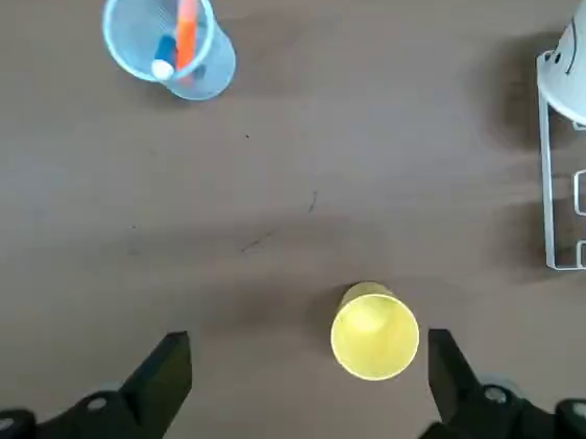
Tell me how wide the yellow IKEA cup seen at (374, 333) is.
approximately 8.0 centimetres
